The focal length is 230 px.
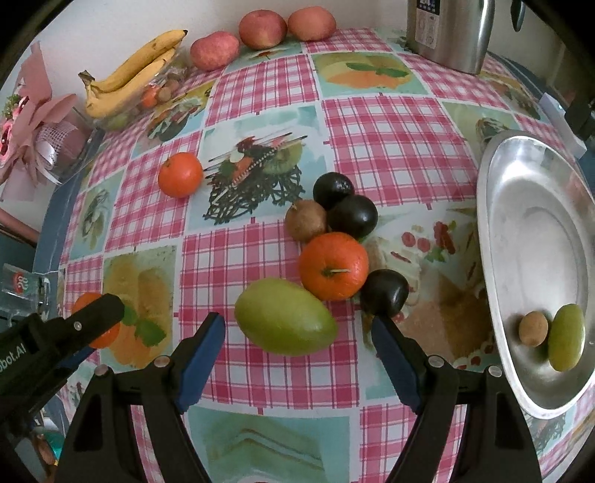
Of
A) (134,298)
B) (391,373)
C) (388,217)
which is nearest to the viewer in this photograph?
(391,373)

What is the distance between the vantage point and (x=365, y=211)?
4.61 inches

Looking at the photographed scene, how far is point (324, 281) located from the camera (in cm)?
10.9

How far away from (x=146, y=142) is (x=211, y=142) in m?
0.118

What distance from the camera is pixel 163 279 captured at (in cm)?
15.8

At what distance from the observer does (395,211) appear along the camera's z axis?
0.137 metres

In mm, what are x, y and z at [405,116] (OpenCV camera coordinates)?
(95, -122, 157)

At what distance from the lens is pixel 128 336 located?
150mm

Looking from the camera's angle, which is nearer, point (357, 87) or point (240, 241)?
point (240, 241)

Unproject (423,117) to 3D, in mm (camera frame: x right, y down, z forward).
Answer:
(113, -124, 153)

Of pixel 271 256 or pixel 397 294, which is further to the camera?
pixel 271 256

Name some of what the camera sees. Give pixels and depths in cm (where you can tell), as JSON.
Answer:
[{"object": "green fruit", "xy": [566, 336]}, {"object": "green mango", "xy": [284, 321], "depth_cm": 10.0}, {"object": "steel thermos", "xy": [448, 31]}, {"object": "small brown fruit", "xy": [533, 328]}, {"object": "pink bouquet", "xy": [33, 123]}, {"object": "kiwi", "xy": [305, 219], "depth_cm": 12.4}]

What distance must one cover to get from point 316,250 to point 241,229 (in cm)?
6.7

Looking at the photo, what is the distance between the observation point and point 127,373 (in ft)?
0.201

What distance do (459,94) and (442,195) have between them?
158 mm

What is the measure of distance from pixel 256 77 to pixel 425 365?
307mm

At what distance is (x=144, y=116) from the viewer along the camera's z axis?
253 millimetres

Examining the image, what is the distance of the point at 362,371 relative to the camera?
115mm
